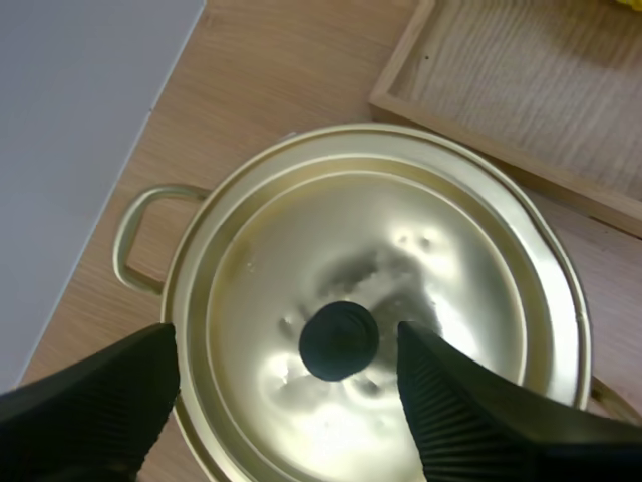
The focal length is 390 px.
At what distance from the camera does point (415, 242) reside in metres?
0.153

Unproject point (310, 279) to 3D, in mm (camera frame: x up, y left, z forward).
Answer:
(-16, 7, 160)

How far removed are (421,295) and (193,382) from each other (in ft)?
0.345

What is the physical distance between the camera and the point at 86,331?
27.1 cm

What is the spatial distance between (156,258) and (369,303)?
6.79 inches

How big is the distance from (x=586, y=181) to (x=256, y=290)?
0.161 m

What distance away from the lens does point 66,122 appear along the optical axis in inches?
8.72

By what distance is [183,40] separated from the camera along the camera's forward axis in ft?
0.880

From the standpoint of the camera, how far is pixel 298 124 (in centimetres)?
24.6

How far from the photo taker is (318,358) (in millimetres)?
128

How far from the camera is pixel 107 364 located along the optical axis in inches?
3.26

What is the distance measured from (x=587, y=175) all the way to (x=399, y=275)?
0.123 m

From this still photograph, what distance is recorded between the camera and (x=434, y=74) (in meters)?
0.218

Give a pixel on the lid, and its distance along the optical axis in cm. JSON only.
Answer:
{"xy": [401, 231], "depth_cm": 15.5}

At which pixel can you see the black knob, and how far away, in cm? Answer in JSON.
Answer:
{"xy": [340, 342], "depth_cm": 12.9}

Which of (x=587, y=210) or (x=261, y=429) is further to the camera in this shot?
(x=587, y=210)

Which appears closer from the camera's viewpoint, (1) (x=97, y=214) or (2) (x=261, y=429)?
(2) (x=261, y=429)

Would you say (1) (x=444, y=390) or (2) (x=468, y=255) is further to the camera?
(2) (x=468, y=255)

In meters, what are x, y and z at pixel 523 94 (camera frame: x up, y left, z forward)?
(0.078, -0.104, 0.207)
